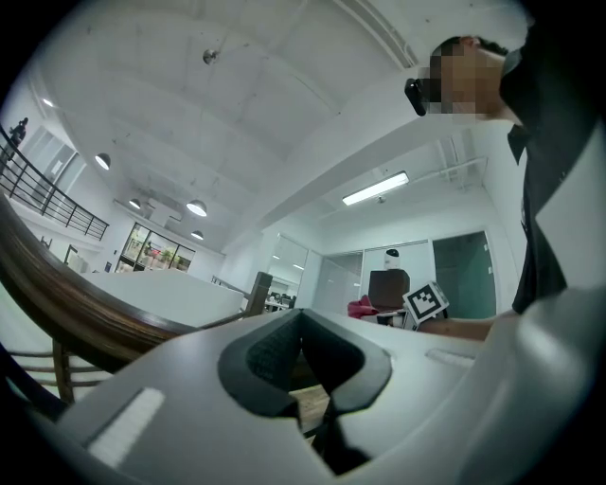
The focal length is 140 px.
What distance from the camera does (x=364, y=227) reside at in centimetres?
285.2

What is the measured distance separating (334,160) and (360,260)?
6.915 ft

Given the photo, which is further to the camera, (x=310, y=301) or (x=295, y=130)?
(x=310, y=301)

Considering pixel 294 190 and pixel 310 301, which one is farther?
pixel 310 301

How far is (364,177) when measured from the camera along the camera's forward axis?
2.371m

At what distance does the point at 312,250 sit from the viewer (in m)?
3.423

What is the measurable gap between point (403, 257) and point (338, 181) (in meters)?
1.740

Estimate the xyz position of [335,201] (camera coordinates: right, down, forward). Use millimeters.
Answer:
(813, -911, 3121)

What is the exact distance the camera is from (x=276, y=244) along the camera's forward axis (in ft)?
9.199

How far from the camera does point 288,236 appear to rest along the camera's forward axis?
3093 millimetres

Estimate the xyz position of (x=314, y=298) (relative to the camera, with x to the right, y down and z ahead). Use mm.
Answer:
(342, 1324, 3123)

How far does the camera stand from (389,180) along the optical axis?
171.2cm

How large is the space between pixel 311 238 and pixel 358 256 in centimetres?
122.6

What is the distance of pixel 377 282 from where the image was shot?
1.648 ft

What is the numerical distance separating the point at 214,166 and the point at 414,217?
438.2 centimetres

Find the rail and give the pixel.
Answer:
[56,303]

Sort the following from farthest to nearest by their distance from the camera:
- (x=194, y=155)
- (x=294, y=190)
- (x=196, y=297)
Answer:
(x=194, y=155), (x=294, y=190), (x=196, y=297)

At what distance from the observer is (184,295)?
103.2 cm
